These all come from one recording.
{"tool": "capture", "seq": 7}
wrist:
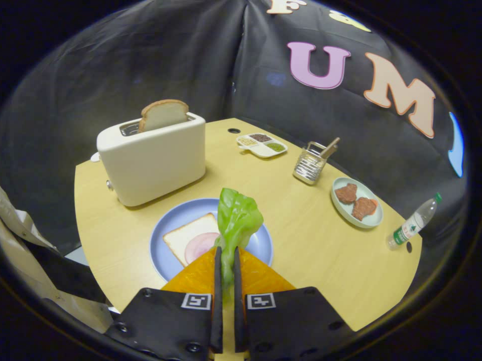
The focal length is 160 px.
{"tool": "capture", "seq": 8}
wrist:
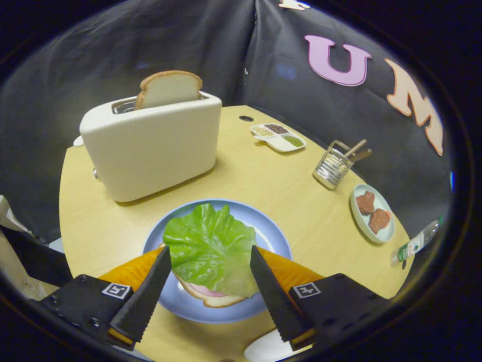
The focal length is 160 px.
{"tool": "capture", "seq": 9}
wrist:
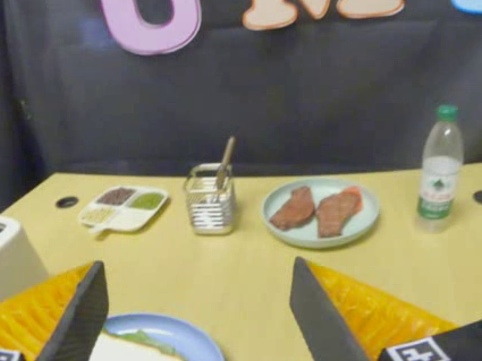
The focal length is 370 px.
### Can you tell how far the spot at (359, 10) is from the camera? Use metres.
0.686 m

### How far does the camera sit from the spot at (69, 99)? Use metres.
0.940 m

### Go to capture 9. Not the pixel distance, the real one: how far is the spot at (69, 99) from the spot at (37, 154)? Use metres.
0.241 m

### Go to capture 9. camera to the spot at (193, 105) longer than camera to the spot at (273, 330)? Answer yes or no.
yes

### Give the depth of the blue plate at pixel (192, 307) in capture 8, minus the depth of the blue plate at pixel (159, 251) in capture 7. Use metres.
-0.080 m

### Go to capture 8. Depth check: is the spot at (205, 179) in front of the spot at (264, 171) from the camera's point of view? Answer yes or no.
yes

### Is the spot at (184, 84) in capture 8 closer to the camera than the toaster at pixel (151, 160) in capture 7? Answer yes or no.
yes

